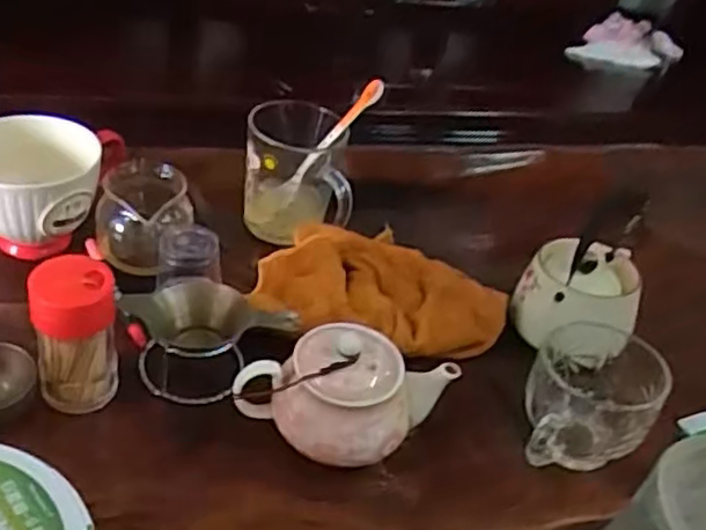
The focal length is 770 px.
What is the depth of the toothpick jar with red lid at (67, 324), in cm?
49.0
